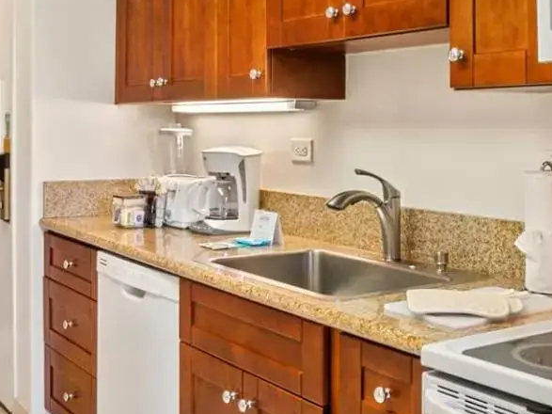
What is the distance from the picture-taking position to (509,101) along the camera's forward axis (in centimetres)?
218

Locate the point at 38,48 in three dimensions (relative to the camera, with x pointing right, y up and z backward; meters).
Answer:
(-0.94, 0.63, -3.36)

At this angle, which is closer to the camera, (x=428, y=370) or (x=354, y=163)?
(x=428, y=370)

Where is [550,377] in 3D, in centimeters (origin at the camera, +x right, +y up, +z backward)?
(42, -26, -131)

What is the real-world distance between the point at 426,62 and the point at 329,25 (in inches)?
12.7

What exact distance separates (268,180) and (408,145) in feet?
2.51

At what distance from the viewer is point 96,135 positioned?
3523mm

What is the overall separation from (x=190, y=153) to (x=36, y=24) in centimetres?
81

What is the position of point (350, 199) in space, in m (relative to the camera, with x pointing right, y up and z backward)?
(0.20, 0.02, -2.33)

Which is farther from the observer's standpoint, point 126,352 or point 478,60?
point 126,352

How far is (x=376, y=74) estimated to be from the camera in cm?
261

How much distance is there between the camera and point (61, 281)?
3264 mm

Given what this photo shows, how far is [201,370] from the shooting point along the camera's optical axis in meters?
2.27

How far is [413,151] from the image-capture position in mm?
2475

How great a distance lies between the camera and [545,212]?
1.89 metres

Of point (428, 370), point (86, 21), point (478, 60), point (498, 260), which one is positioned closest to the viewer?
point (428, 370)

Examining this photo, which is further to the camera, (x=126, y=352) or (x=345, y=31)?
(x=126, y=352)

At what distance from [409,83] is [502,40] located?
706mm

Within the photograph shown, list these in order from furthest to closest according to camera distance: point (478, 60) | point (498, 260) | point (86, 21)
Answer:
point (86, 21), point (498, 260), point (478, 60)

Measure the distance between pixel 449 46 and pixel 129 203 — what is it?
1480 millimetres

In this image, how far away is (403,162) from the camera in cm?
251

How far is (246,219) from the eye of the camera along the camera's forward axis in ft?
9.90

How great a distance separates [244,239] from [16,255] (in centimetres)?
116
